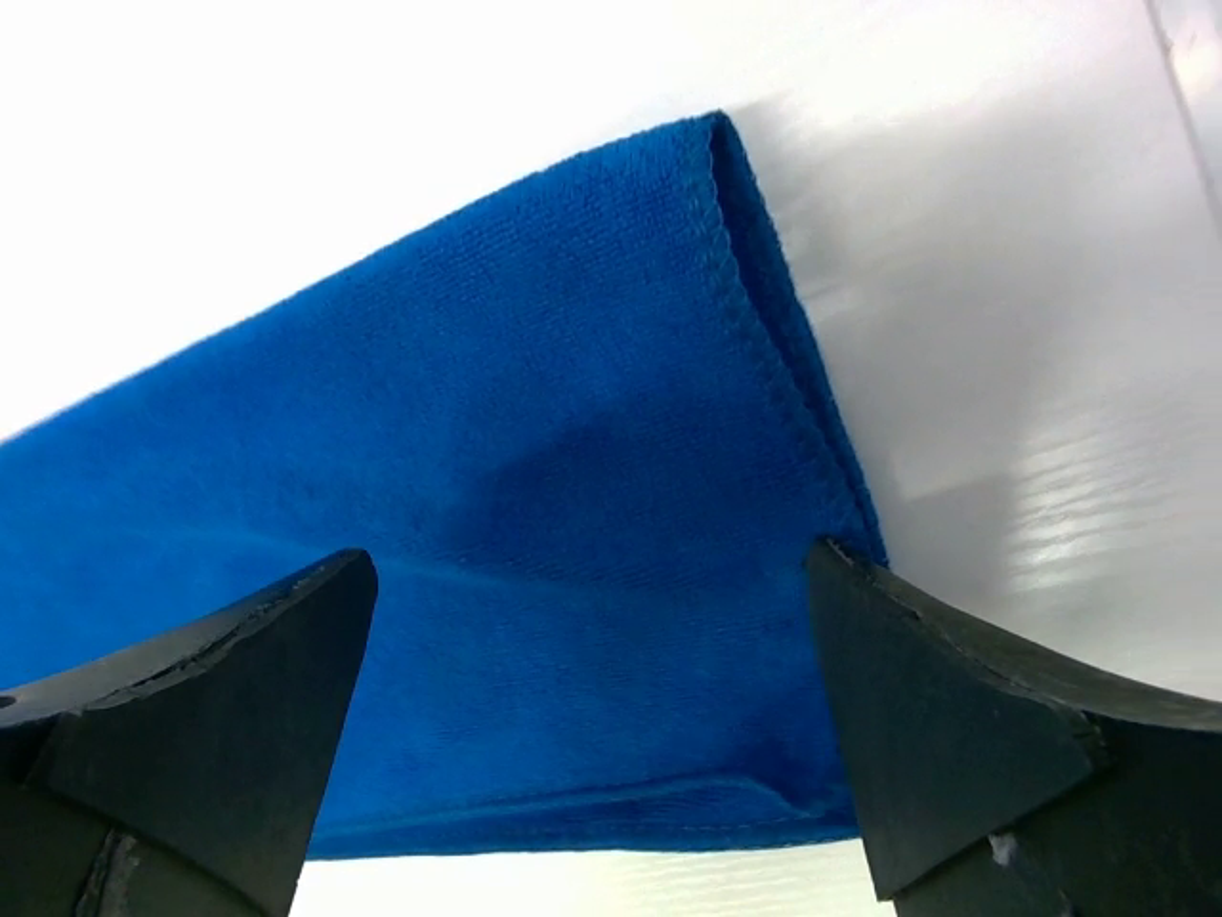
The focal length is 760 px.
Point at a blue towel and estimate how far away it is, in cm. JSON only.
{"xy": [558, 402], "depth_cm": 15.0}
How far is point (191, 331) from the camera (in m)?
0.187
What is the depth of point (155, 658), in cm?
9.0
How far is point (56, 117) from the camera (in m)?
0.183
